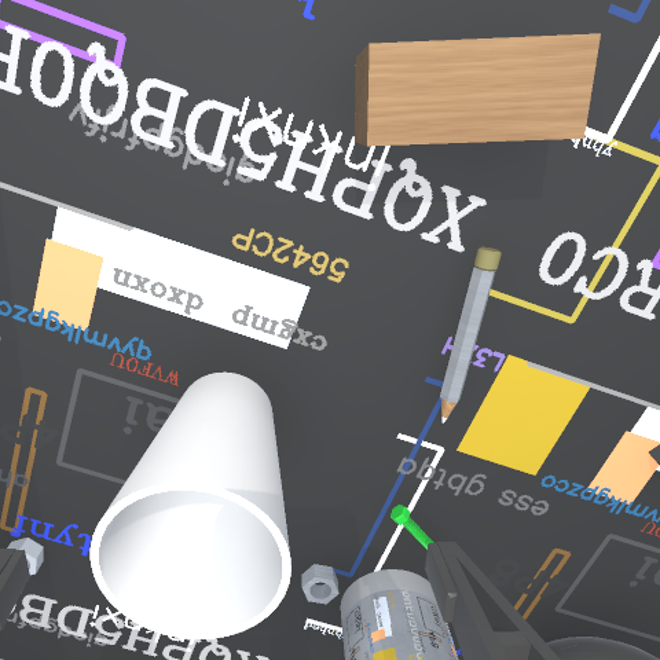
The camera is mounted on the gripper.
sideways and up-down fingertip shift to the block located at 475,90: 8.2 centimeters right / 10.5 centimeters up
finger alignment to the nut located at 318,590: 3.8 centimeters right / 16.9 centimeters down
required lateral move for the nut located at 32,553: left
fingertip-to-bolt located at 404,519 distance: 19.9 centimeters
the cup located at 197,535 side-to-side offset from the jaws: 2.3 centimeters left
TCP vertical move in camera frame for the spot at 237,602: down
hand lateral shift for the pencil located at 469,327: 10.5 centimeters right
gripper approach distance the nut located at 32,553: 15.4 centimeters
